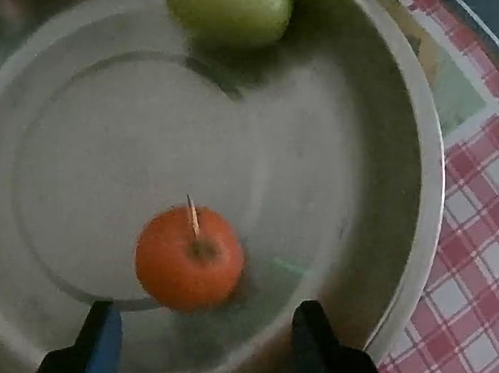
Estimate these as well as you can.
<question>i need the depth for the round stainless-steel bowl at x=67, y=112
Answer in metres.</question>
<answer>0.194 m</answer>
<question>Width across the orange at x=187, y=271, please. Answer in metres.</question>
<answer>0.037 m</answer>
